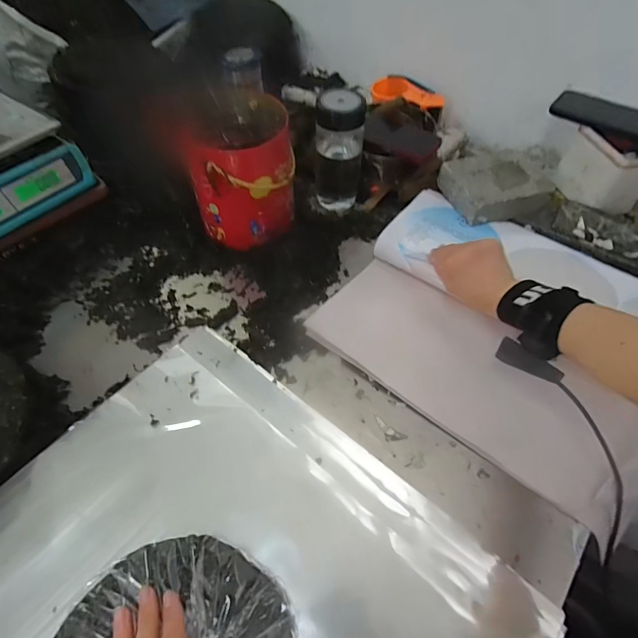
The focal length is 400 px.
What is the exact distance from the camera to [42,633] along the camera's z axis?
34.9 cm

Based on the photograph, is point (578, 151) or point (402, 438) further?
point (578, 151)

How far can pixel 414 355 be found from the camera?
54.2cm

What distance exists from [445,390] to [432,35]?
2.248 feet

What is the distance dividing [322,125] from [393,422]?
448mm

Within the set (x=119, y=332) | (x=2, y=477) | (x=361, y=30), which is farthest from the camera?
(x=361, y=30)

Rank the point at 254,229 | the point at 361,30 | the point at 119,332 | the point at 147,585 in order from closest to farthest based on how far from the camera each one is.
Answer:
the point at 147,585 → the point at 119,332 → the point at 254,229 → the point at 361,30

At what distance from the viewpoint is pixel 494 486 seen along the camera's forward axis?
0.452m

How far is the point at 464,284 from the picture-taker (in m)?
0.518

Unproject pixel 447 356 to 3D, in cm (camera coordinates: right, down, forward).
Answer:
(17.3, 5.0, 53.5)

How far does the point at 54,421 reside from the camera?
0.472 metres

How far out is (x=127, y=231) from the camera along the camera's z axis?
663 mm

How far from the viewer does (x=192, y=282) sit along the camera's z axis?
0.623 metres

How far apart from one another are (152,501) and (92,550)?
6.6cm

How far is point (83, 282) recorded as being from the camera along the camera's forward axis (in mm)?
619

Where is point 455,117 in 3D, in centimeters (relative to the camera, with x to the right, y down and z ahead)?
(28.2, -41.7, 82.1)

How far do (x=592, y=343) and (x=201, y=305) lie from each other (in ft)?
1.606

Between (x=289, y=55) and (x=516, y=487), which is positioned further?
(x=289, y=55)

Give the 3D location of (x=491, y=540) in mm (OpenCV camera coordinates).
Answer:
(182, 234, 420)

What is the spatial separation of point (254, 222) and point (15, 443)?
408 millimetres

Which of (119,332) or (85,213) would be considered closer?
(119,332)

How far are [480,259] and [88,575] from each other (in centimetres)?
53.9

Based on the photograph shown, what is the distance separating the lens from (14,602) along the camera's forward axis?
366mm
